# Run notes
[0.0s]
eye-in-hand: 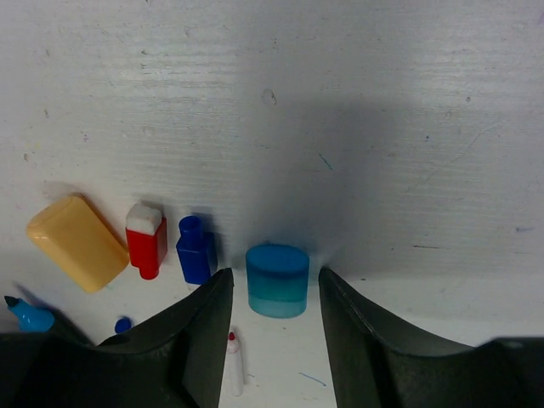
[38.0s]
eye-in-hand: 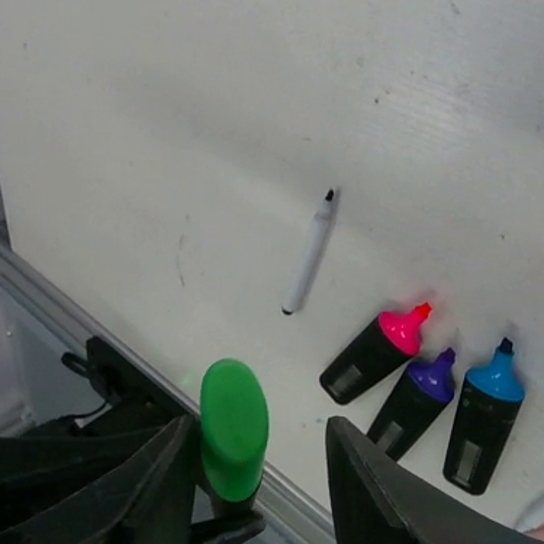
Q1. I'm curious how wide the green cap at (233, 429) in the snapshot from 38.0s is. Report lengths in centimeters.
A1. 1.6 cm

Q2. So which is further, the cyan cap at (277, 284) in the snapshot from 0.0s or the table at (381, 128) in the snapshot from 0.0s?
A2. The cyan cap

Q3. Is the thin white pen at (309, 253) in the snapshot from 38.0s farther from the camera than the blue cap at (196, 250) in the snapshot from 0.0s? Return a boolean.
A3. True

